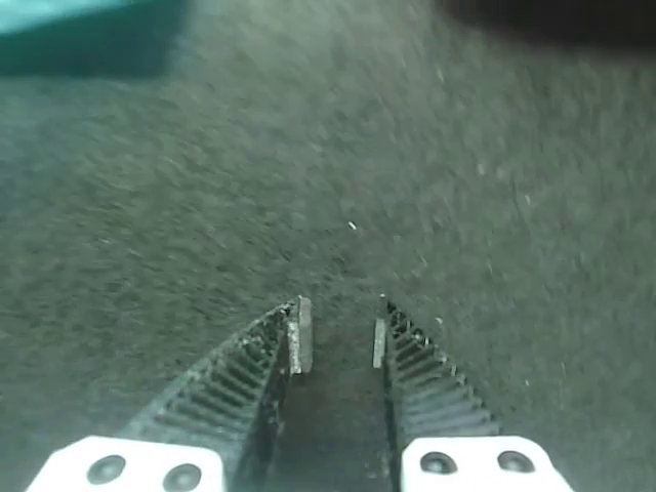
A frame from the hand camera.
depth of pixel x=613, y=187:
13.8 centimetres
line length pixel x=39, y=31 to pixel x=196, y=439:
10.8 centimetres
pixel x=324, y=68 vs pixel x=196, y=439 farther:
pixel x=324, y=68
